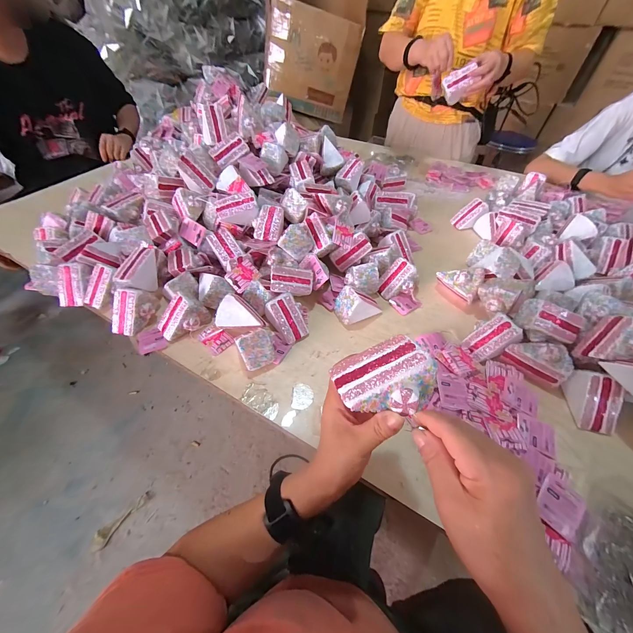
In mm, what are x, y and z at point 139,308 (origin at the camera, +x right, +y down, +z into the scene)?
(-341, -15, 520)

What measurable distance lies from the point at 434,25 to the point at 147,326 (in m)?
1.16

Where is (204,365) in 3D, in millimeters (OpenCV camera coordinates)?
(-201, 88, 486)

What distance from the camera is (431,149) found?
3.292 ft

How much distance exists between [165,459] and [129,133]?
3.988 ft

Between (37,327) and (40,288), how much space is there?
0.99 metres

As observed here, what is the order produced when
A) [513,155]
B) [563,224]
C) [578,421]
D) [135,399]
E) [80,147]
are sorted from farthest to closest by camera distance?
1. [513,155]
2. [135,399]
3. [80,147]
4. [563,224]
5. [578,421]

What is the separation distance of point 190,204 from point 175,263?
14.8 centimetres

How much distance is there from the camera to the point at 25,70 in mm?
773

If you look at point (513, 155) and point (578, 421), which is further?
point (513, 155)

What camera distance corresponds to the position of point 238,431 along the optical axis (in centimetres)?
105.6

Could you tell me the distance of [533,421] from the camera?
410 millimetres

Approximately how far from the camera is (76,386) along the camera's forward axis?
110.6 cm

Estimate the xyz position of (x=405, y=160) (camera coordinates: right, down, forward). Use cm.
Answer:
(33.3, -58.4, 101.1)

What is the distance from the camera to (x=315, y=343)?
1.711 feet

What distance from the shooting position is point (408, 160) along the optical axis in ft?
3.31

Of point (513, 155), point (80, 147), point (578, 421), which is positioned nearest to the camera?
point (578, 421)

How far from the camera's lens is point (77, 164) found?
3.123 ft

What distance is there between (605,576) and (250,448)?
0.95 m

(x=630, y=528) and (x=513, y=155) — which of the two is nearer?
(x=630, y=528)

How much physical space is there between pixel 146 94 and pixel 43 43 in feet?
4.01

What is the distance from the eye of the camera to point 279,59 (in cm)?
169.1

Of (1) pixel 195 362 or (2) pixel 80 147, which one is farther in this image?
(2) pixel 80 147
